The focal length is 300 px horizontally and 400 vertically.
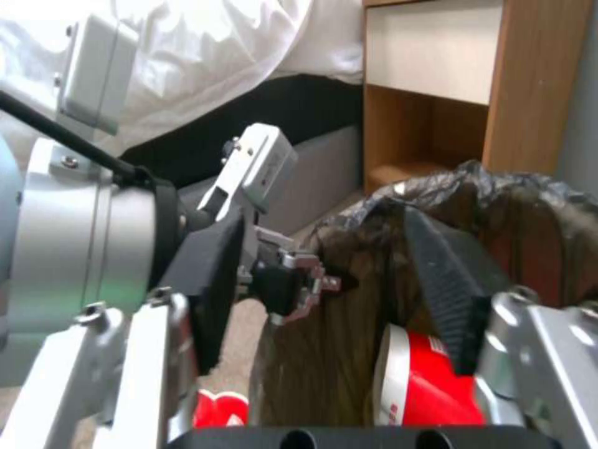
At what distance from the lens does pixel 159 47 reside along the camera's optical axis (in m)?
0.566

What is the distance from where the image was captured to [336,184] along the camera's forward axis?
94.3 centimetres

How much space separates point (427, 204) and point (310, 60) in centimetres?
64.0

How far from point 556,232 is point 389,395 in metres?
0.156

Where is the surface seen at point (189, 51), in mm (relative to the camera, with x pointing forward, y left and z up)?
(589, 214, 256)

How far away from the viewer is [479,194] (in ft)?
0.673

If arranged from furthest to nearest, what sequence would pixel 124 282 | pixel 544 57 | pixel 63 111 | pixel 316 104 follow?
pixel 316 104
pixel 544 57
pixel 124 282
pixel 63 111

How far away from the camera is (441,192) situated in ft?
0.696

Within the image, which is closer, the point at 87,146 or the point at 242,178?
the point at 87,146

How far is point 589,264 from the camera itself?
183 mm

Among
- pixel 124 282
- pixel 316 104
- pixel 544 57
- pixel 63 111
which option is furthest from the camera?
pixel 316 104

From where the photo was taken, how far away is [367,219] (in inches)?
9.19

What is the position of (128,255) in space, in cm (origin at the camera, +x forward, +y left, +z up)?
(17.7, 10.0, -1.3)

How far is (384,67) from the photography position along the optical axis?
794 mm

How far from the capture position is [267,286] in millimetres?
207

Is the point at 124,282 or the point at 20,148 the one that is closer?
the point at 124,282

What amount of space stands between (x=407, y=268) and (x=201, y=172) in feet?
1.908

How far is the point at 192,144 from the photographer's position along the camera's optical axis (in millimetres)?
699

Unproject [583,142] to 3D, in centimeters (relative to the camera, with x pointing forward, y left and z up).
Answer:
(71.8, -68.9, 15.0)

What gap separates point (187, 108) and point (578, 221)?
2.087 ft

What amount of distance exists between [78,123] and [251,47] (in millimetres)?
550

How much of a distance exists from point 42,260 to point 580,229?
302 millimetres

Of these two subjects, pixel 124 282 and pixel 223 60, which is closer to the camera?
pixel 124 282
